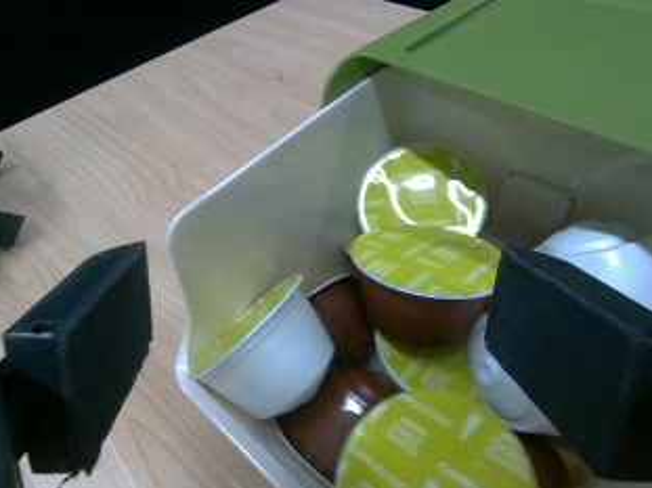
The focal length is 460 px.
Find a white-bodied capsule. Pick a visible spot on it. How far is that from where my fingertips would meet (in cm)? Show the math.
Where the fingertips would meet: pixel (309, 277), depth ≈ 11.2 cm
White-bodied capsule: pixel (271, 350), depth ≈ 14.0 cm
Forward = object depth − fingertip depth = 14.0 − 11.2 = 2.8 cm
Right of the fingertips ≈ -1.0 cm
Down from the fingertips ≈ 2.4 cm
Total distance = √(forward² + right² + down²) = √(2.8² + (-1.0)² + 2.4²) = 3.8 cm
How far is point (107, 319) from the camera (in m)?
0.076
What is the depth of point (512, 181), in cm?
18.5
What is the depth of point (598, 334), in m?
0.069
